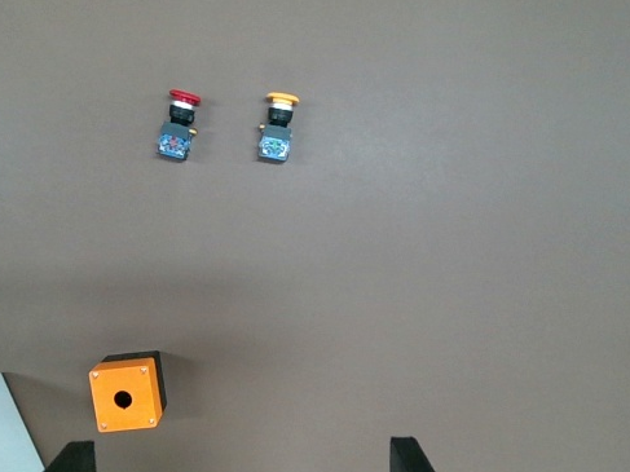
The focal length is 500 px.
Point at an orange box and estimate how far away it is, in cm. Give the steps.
Pixel: (127, 380)
Opposite edges: (124, 355), (131, 428)
Size in pixels = √((131 - 124)² + (428 - 355)²) = 73 px
Actual size ≈ 8.9 cm
Distance from the camera = focal length × actual size / size in pixels = 500 × 8.9 / 73 = 61.0 cm
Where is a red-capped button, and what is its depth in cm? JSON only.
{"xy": [179, 95], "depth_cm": 58.2}
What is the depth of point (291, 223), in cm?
63.0
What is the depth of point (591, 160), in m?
0.622
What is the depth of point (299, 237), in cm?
63.2
